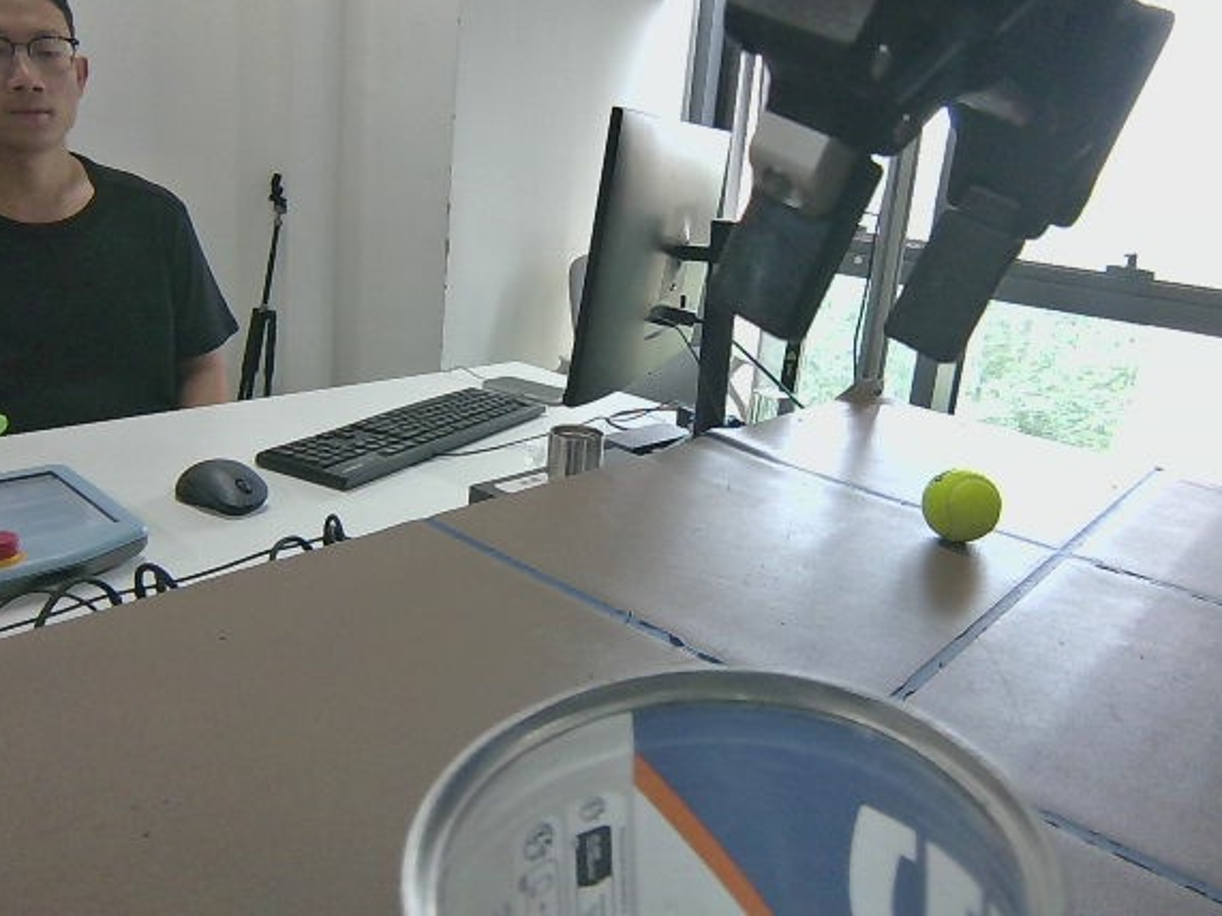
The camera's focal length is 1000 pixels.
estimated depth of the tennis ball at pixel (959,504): 34.1 inches.
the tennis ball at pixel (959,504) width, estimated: 2.5 inches.
